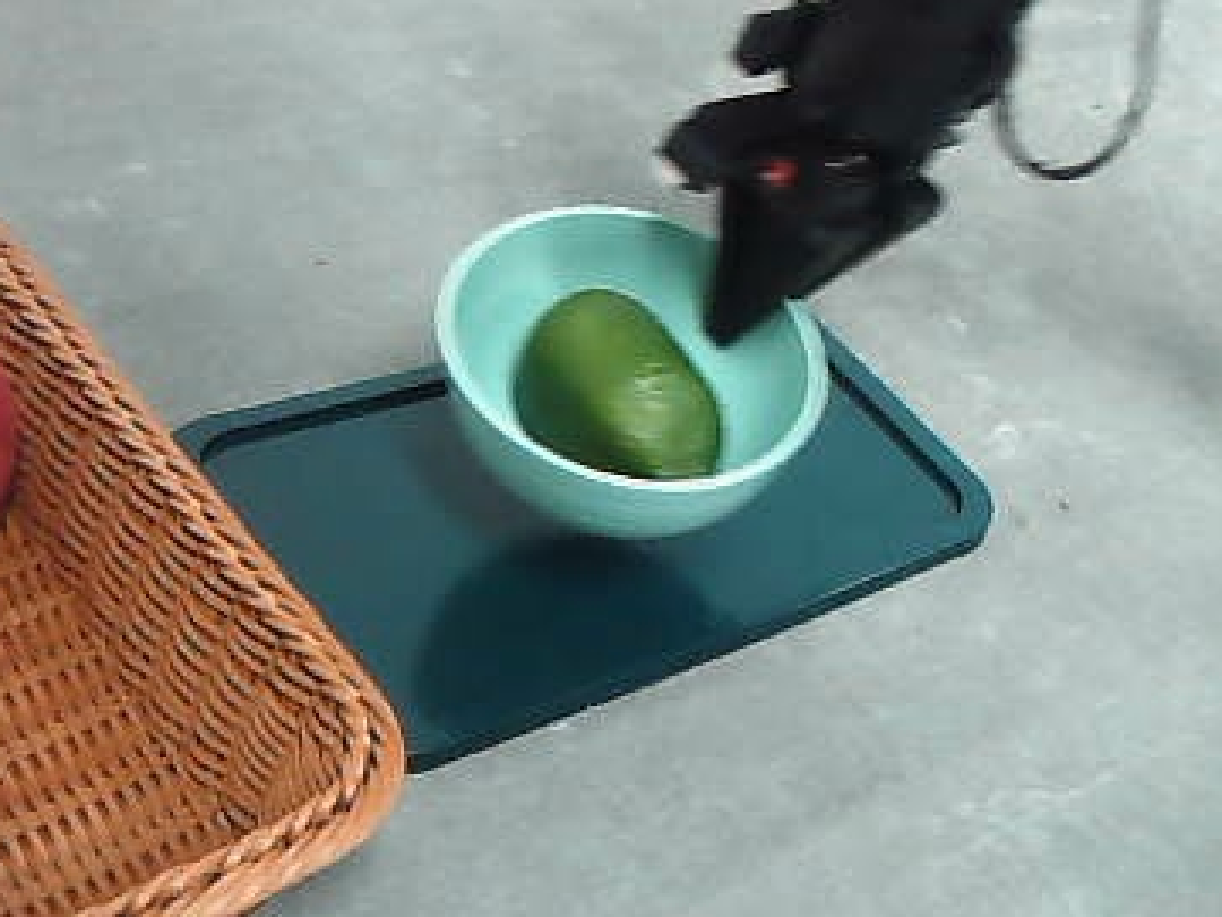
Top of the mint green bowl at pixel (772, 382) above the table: 0.08 m
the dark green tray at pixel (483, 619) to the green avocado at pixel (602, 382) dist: 0.09 m
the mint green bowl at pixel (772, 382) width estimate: 0.12 m
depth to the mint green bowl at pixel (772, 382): 0.53 m
